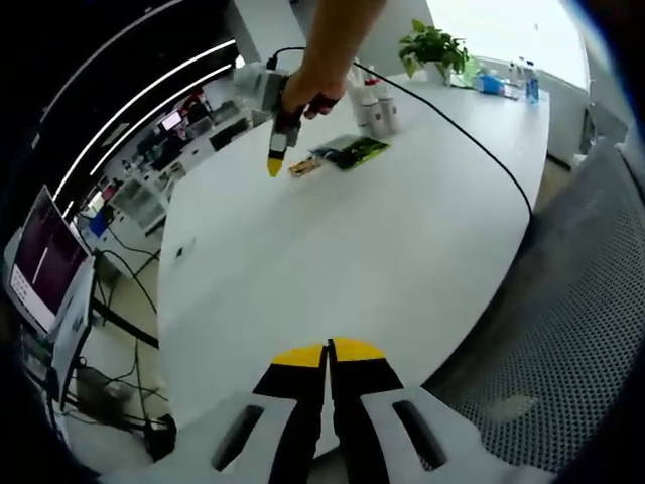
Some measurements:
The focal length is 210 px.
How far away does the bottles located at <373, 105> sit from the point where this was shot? 36 centimeters.
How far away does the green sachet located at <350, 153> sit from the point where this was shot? 39 centimeters.
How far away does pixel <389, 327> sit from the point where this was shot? 17 centimeters.
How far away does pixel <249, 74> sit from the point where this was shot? 21 centimeters.
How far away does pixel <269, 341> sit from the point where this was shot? 19 centimeters.
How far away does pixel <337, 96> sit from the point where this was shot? 24 centimeters.
